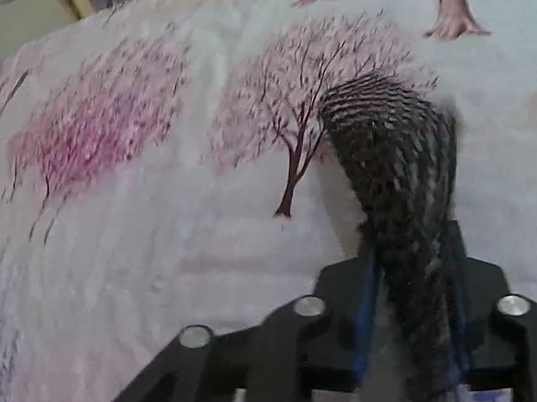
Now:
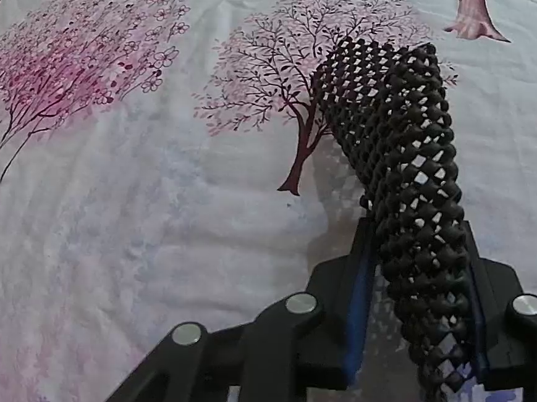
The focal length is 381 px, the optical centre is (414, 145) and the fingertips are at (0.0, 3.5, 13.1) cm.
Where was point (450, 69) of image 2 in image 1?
[430, 74]
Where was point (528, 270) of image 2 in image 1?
[516, 263]
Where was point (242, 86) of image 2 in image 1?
[239, 126]
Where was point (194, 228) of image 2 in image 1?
[205, 259]
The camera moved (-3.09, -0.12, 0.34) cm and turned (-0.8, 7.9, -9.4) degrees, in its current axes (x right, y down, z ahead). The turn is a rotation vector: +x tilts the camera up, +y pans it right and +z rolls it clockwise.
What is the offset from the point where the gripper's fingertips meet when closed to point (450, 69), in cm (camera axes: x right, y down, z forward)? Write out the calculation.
In image 1: (430, 74)
Lens distortion: small
Without the rotation = (430, 74) rotated by (0.8, -7.9, 9.4) degrees = (389, 68)
Disparity in x = 389 − 450 = -61 px
Pixels from centre = 389 − 414 = -25 px
Depth = (focal length × move right − pixels from centre × move ahead) / disparity = (381 × (-3.09) − (-25) × 0.34) / (-61) = (-1177.29 − (-8.5)) / (-61) = -1168.79 / (-61) = 19.2 cm
Right of the camera = (x − centre x) × depth / focal length = (450 − 414) × 19.2 / 381 = 1.8 cm
Down from the camera = (y − centre y) × depth / focal length = (69 − 145) × 19.2 / 381 = -3.8 cm
From the fingertips = (right, down, depth) − fingertips = (1.8, -3.8, 19.2) − (0.0, 3.5, 13.1) = (1.8, -7.3, 6.1) cm
Between the fingers? no
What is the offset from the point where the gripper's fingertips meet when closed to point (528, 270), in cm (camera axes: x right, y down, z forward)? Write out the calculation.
In image 1: (516, 263)
Lens distortion: large, but it mostly cancels out here
Without the rotation = (516, 263) rotated by (0.8, -7.9, 9.4) degrees = (442, 265)
Disparity in x = 442 − 528 = -86 px
Pixels from centre = 442 − 414 = 28 px
Depth = (focal length × move right − pixels from centre × move ahead) / disparity = (381 × (-3.09) − 28 × 0.34) / (-86) = (-1177.29 − 9.52) / (-86) = -1186.81 / (-86) = 13.8 cm
Right of the camera ≈ 4.4 cm
Down from the camera ≈ 4.9 cm
From the fingertips = (right, down, depth) − fingertips = (4.4, 4.9, 13.8) − (0.0, 3.5, 13.1) = (4.4, 1.4, 0.7) cm
Between the fingers? maybe
